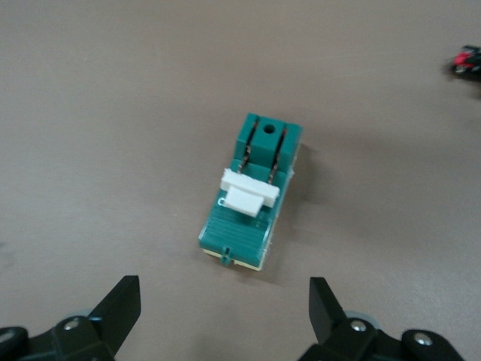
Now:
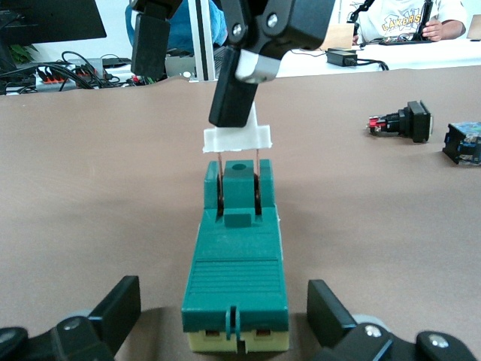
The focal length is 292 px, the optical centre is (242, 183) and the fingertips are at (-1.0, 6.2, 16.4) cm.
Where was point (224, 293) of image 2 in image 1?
[225, 237]
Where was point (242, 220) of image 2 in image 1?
[257, 178]
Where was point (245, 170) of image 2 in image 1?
[272, 134]
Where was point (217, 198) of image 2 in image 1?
[244, 152]
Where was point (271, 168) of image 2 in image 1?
[295, 139]
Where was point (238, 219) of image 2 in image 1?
[254, 175]
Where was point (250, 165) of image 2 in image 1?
[278, 130]
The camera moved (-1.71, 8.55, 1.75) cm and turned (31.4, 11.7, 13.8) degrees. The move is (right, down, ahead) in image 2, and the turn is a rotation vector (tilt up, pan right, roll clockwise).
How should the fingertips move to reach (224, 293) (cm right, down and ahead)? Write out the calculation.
Same point in image 1: (225, 237)
Lens distortion: small
Without the rotation = (225, 237) rotated by (-31.4, -11.7, -13.8) degrees = (190, 463)
Parallax in y = 463 − 293 = 170 px
Pixels from centre = 463 − 183 = 280 px
Depth = (focal length × move down − pixels from centre × move ahead) / parallax = (292 × 8.55 − 280 × 1.75) / 170 = (2496.6 − 490) / 170 = 2006.6 / 170 = 11.8 cm
Right of the camera = (x − centre x) × depth / focal length = (224 − 242) × 11.8 / 292 = -0.7 cm
Down from the camera = (y − centre y) × depth / focal length = (293 − 183) × 11.8 / 292 = 4.4 cm
From the fingertips = (right, down, depth) − fingertips = (-0.7, 4.4, 11.8) − (-1.0, 6.2, 16.4) = (0.3, -1.8, -4.6) cm
Between the fingers? no
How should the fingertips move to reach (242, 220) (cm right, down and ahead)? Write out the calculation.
Same point in image 1: (257, 178)
Lens distortion: small
Without the rotation = (257, 178) rotated by (-31.4, -11.7, -13.8) degrees = (214, 358)
Parallax in y = 358 − 220 = 138 px
Pixels from centre = 358 − 183 = 175 px
Depth = (focal length × move down − pixels from centre × move ahead) / parallax = (292 × 8.55 − 175 × 1.75) / 138 = (2496.6 − 306.25) / 138 = 2190.35 / 138 = 15.9 cm
Right of the camera = (x − centre x) × depth / focal length = (242 − 242) × 15.9 / 292 = 0.0 cm
Down from the camera = (y − centre y) × depth / focal length = (220 − 183) × 15.9 / 292 = 2.0 cm
From the fingertips = (right, down, depth) − fingertips = (0.0, 2.0, 15.9) − (-1.0, 6.2, 16.4) = (1.0, -4.2, -0.5) cm
Between the fingers? no
